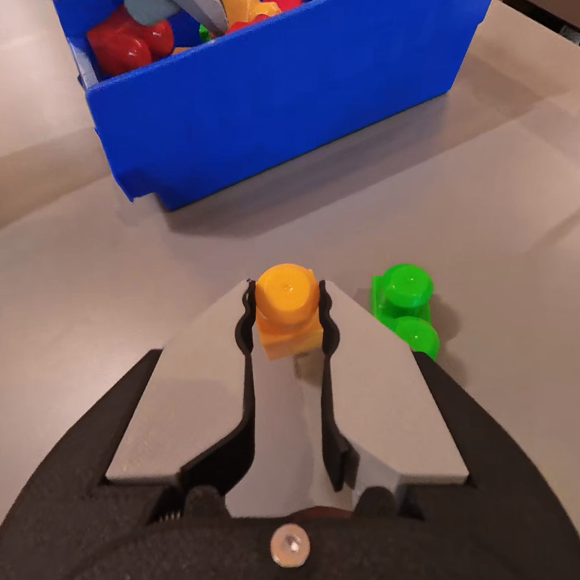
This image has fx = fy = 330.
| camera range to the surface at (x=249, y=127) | 24.2 centimetres. |
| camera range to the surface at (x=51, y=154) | 32.4 centimetres. |
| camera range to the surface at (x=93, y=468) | 6.1 centimetres. |
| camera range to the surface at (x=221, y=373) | 8.5 centimetres. |
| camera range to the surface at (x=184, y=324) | 22.0 centimetres. |
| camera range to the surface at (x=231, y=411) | 7.4 centimetres. |
